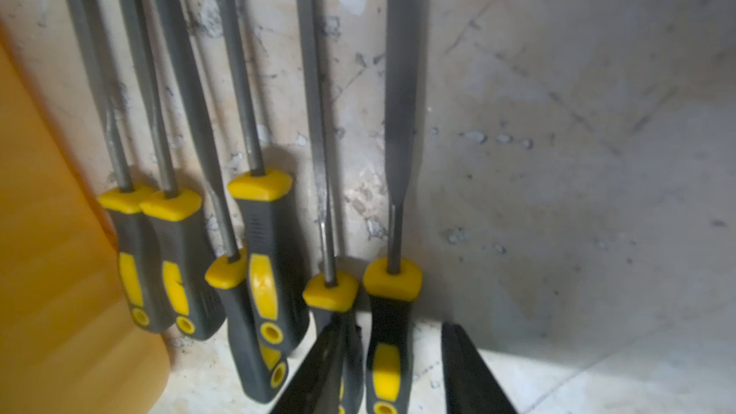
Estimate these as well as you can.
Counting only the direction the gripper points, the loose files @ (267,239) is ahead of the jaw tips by 0.7 centimeters.
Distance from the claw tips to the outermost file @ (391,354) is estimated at 0.7 centimeters.
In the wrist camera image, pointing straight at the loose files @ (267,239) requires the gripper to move up.
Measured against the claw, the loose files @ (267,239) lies left.
